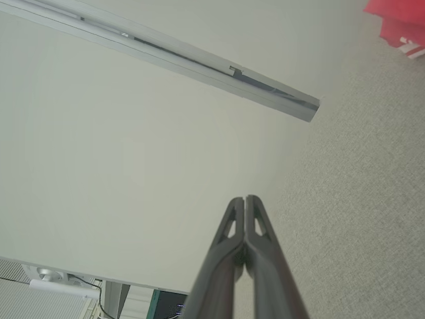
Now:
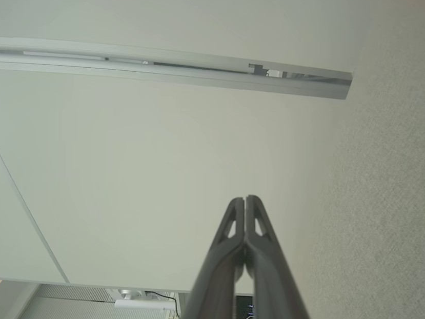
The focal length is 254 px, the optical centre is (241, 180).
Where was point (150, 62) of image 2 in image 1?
[131, 36]
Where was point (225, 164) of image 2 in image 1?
[186, 157]
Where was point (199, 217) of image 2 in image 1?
[146, 205]
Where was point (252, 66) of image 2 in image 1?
[232, 69]
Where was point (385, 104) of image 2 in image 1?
[343, 131]
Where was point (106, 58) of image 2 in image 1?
[82, 18]
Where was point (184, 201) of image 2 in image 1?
[134, 186]
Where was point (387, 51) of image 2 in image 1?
[354, 87]
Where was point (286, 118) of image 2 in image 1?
[254, 126]
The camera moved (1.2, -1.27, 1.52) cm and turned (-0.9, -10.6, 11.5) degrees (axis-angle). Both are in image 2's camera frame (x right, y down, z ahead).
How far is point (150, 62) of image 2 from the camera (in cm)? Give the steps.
In image 1: (131, 36)
Lens distortion: small
Without the rotation = (131, 36) rotated by (0.9, 10.6, -11.5) degrees = (158, 60)
Disparity in x = 158 - 150 = 8 px, too small to triangulate
Estimated depth: about 64.5 cm
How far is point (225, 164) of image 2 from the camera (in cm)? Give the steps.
In image 1: (186, 157)
Lens distortion: small
Without the rotation = (186, 157) rotated by (0.9, 10.6, -11.5) degrees = (230, 160)
Disparity in x = 230 - 225 = 5 px, too small to triangulate
Estimated depth: about 79.5 cm
